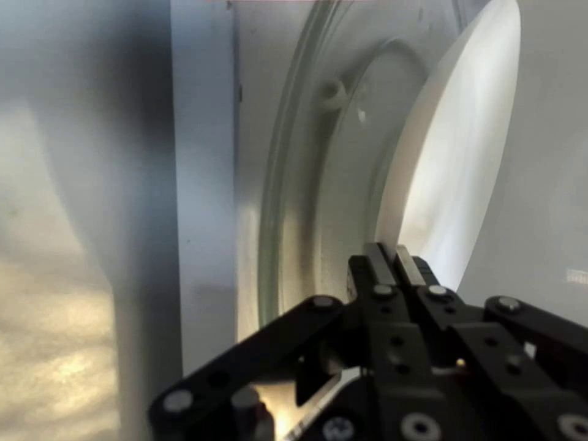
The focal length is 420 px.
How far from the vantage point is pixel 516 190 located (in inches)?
13.27

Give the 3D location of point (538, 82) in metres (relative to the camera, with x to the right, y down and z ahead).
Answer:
(0.183, -0.103, 0.311)

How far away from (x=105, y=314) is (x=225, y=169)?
2.64 inches

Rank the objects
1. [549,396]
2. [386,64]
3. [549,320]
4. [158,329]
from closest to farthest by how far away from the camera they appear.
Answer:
[549,396], [549,320], [158,329], [386,64]

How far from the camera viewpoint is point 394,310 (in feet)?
0.375

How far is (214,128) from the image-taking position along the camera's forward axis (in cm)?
12.9

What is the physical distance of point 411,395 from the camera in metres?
0.077

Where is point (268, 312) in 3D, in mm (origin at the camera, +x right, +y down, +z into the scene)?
(-9, 32, 147)

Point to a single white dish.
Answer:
(455, 154)

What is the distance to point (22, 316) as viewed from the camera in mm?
124

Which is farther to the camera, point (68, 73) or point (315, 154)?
point (315, 154)

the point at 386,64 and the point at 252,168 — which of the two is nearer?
the point at 252,168

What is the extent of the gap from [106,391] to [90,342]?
0.022 metres

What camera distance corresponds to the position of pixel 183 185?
0.141 m

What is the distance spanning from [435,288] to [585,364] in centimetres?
4.2

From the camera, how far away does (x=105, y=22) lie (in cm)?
13.0

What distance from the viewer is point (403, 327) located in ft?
0.326

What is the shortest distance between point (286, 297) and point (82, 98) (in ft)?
0.305
